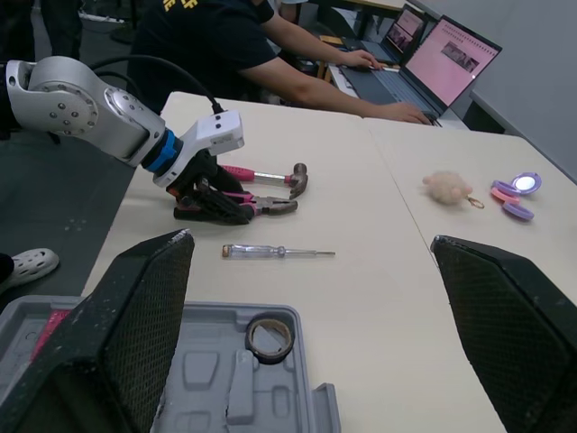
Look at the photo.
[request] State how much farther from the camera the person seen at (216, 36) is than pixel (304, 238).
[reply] Something like 37 cm.
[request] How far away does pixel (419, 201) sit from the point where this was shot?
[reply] 53 cm from the camera.
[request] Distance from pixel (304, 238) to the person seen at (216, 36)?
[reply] Roughly 61 cm in a straight line.
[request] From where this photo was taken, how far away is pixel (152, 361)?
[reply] The depth is 7 cm.
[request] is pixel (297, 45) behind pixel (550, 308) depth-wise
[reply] yes
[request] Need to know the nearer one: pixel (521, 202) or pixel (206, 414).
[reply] That's pixel (206, 414).
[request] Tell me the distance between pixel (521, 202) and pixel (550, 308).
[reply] Close to 61 cm.
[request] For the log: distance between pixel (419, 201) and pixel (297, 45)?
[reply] roughly 80 cm
